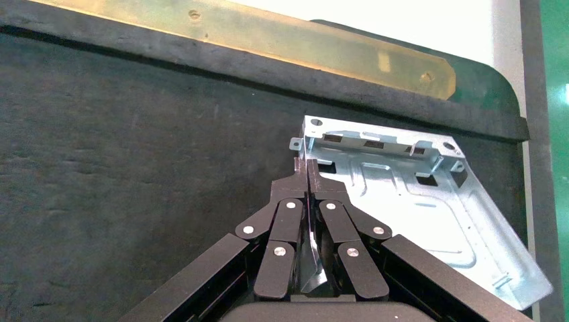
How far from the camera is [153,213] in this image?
7.49 inches

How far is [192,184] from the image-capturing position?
0.655ft

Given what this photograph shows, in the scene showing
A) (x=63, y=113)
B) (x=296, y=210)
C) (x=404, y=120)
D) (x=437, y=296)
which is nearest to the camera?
(x=437, y=296)

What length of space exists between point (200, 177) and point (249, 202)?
38 millimetres

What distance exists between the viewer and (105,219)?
0.183 meters

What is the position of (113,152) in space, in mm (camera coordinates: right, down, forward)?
(-114, -8, 193)

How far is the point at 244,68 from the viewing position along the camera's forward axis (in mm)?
221

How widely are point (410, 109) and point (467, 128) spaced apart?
0.056 m

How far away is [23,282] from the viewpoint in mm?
167

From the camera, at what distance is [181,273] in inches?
3.16

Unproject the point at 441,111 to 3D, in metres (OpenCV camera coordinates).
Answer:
(0.133, -0.045, 0.251)

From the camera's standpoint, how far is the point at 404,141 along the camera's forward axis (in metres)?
0.192

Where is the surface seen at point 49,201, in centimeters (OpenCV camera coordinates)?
(-14.6, 2.3, 17.9)

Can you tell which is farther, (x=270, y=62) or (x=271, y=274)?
(x=270, y=62)

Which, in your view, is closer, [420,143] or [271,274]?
[271,274]

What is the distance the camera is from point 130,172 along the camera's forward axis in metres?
0.193

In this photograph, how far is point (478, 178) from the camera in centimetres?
25.7

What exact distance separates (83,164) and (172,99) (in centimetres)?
7.1

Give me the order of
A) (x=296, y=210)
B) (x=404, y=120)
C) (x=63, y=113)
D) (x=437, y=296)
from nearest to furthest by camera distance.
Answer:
(x=437, y=296)
(x=296, y=210)
(x=63, y=113)
(x=404, y=120)

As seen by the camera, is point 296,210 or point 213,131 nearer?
point 296,210

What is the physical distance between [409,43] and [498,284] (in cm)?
20.4

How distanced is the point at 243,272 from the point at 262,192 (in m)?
0.118

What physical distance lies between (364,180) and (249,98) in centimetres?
10.4
